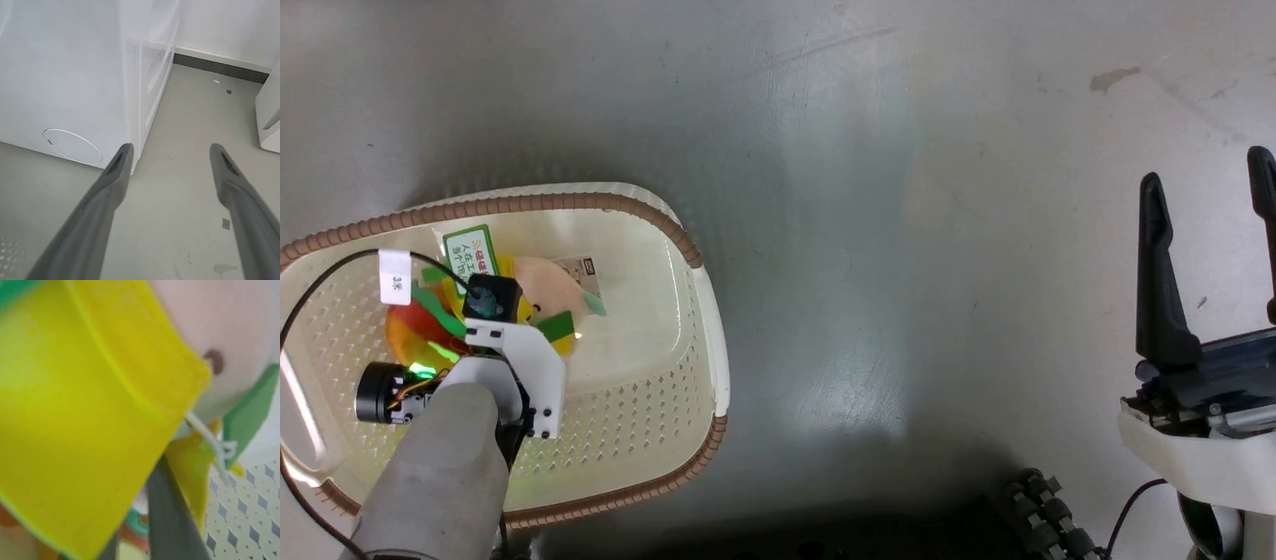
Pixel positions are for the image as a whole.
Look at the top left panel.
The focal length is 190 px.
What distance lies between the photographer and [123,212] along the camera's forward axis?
396 millimetres

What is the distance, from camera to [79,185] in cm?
43.1

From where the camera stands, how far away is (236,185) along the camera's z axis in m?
0.076

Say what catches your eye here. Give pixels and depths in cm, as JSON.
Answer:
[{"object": "washing machine", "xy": [36, 77], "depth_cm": 25.5}]

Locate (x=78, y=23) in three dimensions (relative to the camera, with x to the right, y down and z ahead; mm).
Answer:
(-55, -106, 179)

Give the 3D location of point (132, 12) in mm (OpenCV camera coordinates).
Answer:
(-7, -121, 182)

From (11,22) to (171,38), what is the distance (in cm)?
41.6

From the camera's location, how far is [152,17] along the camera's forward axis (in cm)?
25.8

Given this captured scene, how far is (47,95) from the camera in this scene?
0.278m

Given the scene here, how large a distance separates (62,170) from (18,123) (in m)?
0.135

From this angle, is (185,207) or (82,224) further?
(185,207)

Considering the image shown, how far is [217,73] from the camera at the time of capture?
0.693m

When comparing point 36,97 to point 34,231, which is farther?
point 34,231

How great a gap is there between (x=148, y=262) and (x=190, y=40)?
0.676 m

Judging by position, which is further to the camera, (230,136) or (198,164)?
(230,136)

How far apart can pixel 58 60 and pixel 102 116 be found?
0.282ft

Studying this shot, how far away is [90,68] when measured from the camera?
0.714ft

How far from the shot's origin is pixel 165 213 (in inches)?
15.48
